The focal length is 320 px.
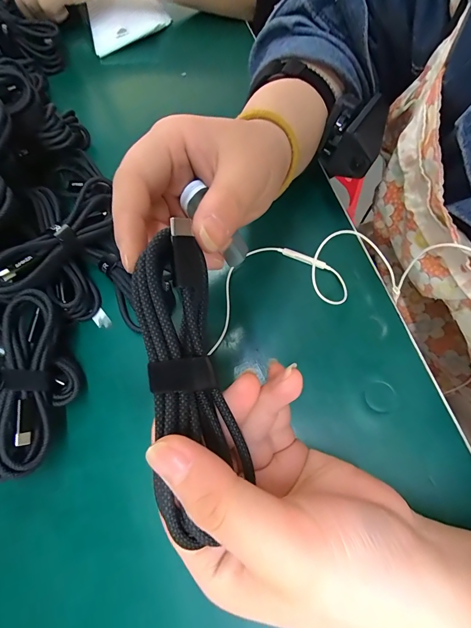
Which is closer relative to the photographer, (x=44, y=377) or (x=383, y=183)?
(x=44, y=377)

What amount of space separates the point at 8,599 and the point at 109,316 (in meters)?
0.182

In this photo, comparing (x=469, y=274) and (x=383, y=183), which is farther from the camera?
(x=383, y=183)

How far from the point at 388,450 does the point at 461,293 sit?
10.7cm

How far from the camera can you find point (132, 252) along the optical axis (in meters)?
0.127

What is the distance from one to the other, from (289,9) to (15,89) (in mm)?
212

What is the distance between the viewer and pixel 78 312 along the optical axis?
0.791ft

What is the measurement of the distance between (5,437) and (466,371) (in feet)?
1.064

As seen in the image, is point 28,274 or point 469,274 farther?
point 28,274

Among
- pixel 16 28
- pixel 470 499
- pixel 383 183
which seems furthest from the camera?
pixel 16 28

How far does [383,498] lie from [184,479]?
0.090m

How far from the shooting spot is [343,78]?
0.235m

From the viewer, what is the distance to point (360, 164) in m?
0.227

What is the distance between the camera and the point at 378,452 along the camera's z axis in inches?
8.20

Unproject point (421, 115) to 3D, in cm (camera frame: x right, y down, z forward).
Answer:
(11.9, -12.7, 20.6)

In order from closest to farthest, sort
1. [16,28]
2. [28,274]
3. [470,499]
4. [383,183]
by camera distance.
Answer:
[470,499] < [28,274] < [383,183] < [16,28]

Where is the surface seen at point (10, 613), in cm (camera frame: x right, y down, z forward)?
(-13.3, 17.6, 19.0)

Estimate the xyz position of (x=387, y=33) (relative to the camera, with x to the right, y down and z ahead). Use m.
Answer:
(0.108, -0.199, 0.229)

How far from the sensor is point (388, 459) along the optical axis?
8.08 inches

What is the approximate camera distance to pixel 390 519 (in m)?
0.119

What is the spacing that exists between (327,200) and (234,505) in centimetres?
25.2

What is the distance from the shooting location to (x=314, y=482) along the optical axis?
14.2cm

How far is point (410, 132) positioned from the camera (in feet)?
0.705
